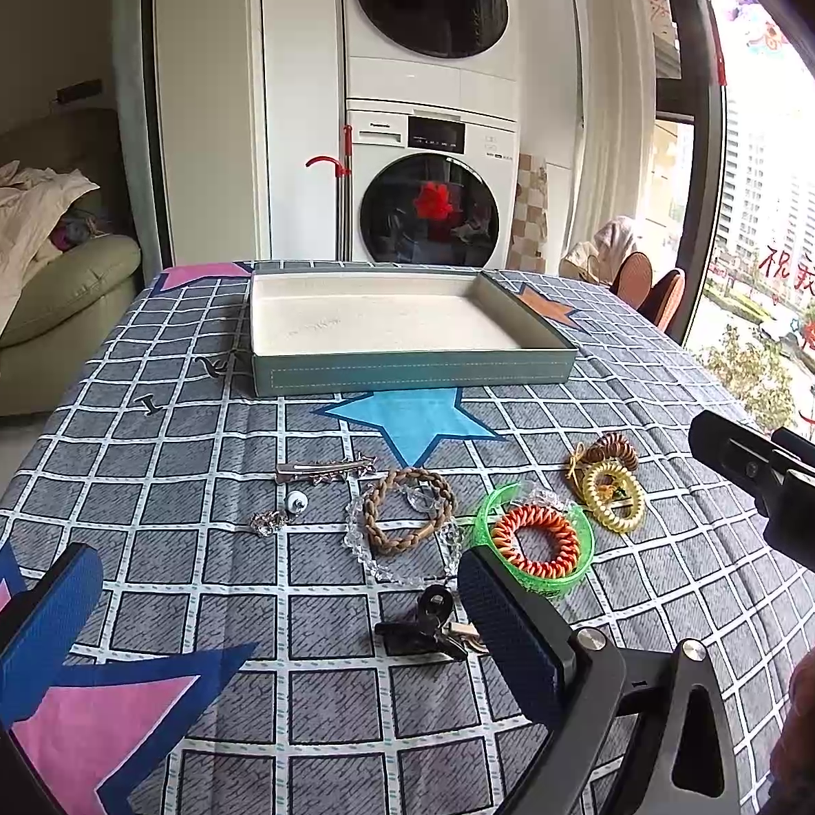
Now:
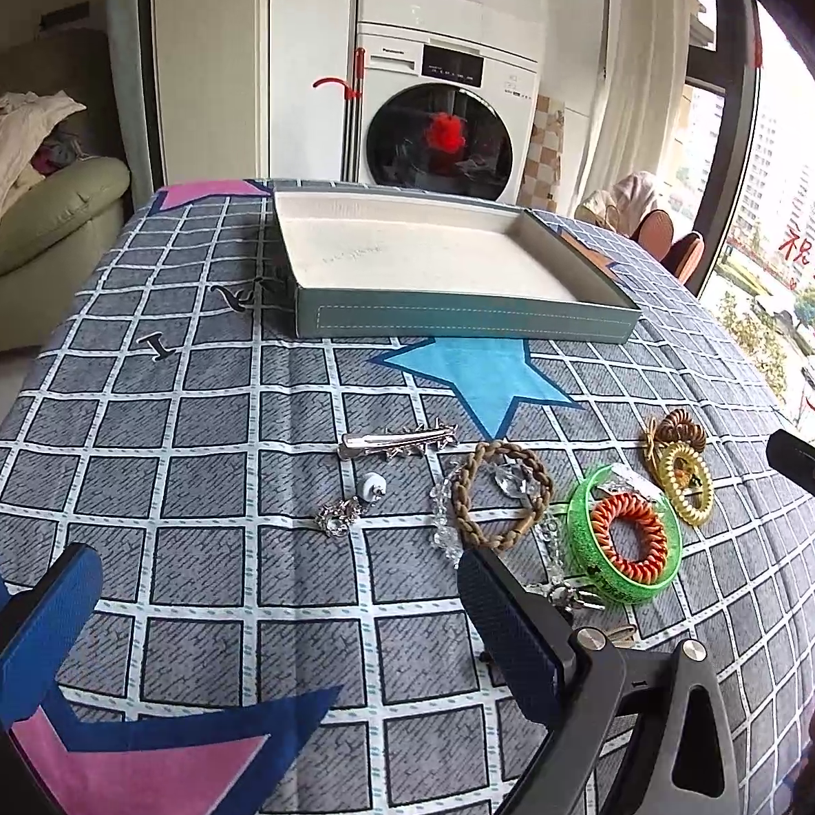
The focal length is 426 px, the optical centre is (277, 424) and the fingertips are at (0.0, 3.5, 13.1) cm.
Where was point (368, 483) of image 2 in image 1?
[291, 498]
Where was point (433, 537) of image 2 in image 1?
[343, 540]
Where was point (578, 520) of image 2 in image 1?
[478, 527]
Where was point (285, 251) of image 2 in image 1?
[251, 328]
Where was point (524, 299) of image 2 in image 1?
[461, 351]
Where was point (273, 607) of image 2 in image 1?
[212, 584]
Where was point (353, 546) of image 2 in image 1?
[277, 544]
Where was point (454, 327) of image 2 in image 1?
[392, 382]
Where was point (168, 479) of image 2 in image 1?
[148, 498]
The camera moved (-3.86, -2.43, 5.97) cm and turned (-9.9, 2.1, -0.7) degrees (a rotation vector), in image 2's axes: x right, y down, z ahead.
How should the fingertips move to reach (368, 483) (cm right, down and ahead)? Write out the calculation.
Same point in image 1: (291, 498)
Lens distortion: small
Without the rotation = (291, 498) rotated by (9.9, -2.1, 0.7) degrees = (275, 424)
Shift in x = 275 − 368 = -93 px
Pixels from centre = 275 − 277 = -2 px
Depth = (focal length × move right − pixels from centre × move ahead) / shift = (426 × (-3.86) − (-2) × 5.97) / (-93) = (-1644.36 − (-11.94)) / (-93) = -1632.42 / (-93) = 17.6 cm
Right of the camera = (x − centre x) × depth / focal length = (368 − 277) × 17.6 / 426 = 3.8 cm
Down from the camera = (y − centre y) × depth / focal length = (483 − 424) × 17.6 / 426 = 2.4 cm
From the fingertips = (right, down, depth) − fingertips = (3.8, 2.4, 17.6) − (0.0, 3.5, 13.1) = (3.8, -1.1, 4.5) cm
Would the fingertips close on that exact spot? no
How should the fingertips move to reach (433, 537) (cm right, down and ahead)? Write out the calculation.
Same point in image 1: (343, 540)
Lens distortion: too large to triangulate
Estimated depth ≈ 16.5 cm
Right of the camera ≈ 6.5 cm
Down from the camera ≈ 4.7 cm
From the fingertips = (right, down, depth) − fingertips = (6.5, 4.7, 16.5) − (0.0, 3.5, 13.1) = (6.5, 1.2, 3.4) cm
Would the fingertips close on that exact spot? no
